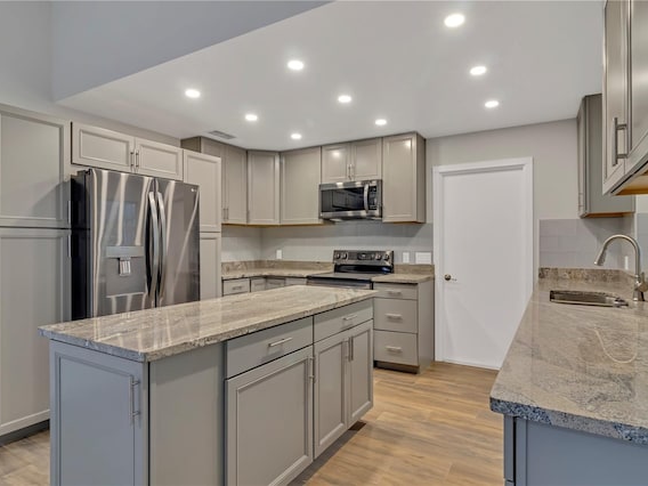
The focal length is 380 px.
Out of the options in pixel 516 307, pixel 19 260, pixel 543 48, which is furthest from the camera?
pixel 516 307

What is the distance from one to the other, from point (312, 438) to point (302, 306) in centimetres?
70

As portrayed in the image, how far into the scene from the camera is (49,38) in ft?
10.5

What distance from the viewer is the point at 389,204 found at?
13.1 ft

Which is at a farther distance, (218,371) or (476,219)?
(476,219)

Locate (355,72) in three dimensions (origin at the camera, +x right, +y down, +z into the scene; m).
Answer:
(0.21, -1.15, 2.52)

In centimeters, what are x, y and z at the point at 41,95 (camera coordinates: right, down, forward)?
(-227, -119, 313)

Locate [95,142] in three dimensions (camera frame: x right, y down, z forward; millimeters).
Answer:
(-1717, -761, 2907)

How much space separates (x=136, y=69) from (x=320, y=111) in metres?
1.41

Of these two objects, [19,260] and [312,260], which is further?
[312,260]

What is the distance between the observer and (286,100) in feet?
10.0

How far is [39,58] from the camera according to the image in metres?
3.11

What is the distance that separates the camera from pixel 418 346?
3589 mm

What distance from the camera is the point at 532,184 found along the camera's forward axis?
3.52 meters

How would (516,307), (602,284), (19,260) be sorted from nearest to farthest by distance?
1. (19,260)
2. (602,284)
3. (516,307)

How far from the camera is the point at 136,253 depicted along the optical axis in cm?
287

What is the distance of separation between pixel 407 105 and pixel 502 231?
5.30 feet

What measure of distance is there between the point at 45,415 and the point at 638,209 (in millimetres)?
4297

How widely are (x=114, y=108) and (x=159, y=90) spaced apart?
0.69 meters

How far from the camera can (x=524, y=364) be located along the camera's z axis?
1.00 m

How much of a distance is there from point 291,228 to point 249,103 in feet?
7.06

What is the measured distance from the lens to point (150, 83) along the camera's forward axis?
2.79 meters

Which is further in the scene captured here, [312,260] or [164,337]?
[312,260]
